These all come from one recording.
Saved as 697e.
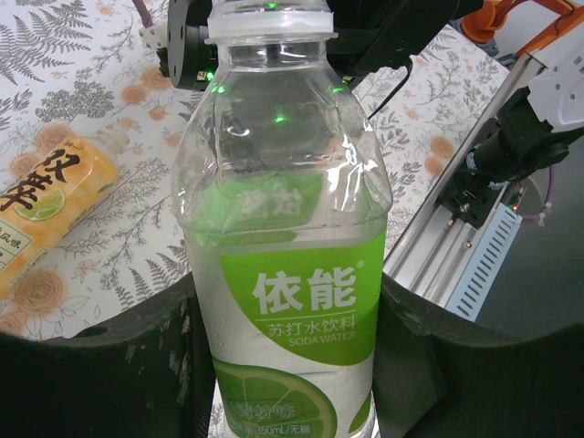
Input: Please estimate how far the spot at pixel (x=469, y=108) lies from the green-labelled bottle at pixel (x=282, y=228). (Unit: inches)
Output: 23.6
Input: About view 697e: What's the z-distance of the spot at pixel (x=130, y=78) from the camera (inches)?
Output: 17.8
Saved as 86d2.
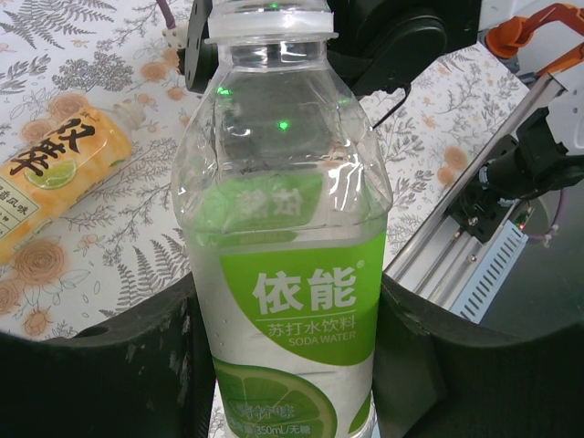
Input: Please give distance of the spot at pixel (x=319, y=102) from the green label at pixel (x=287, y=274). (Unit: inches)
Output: 1.7
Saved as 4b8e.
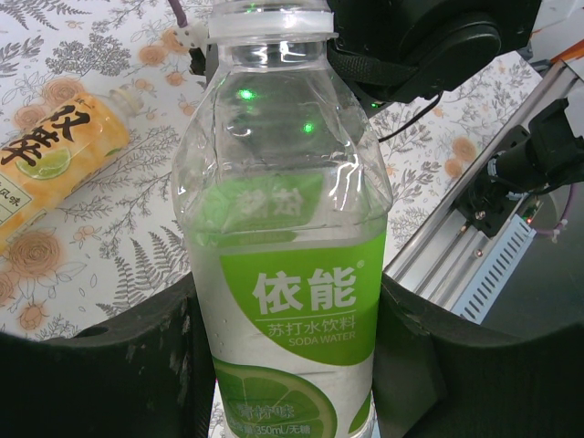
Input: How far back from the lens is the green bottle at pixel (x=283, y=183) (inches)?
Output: 3.3
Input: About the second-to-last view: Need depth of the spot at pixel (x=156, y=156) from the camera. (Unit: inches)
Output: 15.8
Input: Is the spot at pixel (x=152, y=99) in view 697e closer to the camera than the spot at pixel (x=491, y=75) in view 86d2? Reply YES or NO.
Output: YES
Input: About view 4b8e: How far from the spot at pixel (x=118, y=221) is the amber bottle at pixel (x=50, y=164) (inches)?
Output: 3.1
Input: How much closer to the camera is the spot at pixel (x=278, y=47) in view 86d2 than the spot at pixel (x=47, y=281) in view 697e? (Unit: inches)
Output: 10.2
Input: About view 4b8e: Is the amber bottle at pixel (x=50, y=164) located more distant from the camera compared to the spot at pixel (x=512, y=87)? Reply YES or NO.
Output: NO
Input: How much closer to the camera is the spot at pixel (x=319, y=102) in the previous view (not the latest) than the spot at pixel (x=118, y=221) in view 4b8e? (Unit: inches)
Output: 10.5
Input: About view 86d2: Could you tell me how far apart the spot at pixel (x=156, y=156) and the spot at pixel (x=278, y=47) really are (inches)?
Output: 13.7
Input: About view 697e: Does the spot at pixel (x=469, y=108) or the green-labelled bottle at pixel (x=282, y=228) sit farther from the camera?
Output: spot at pixel (x=469, y=108)
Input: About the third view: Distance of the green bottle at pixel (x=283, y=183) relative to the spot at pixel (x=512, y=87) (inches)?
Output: 25.7
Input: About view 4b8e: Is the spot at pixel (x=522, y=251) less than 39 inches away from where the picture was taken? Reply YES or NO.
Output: YES
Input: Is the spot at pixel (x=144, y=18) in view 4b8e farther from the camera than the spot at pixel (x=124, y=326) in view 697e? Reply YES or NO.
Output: YES
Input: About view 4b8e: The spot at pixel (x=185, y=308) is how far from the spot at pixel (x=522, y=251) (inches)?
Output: 20.6
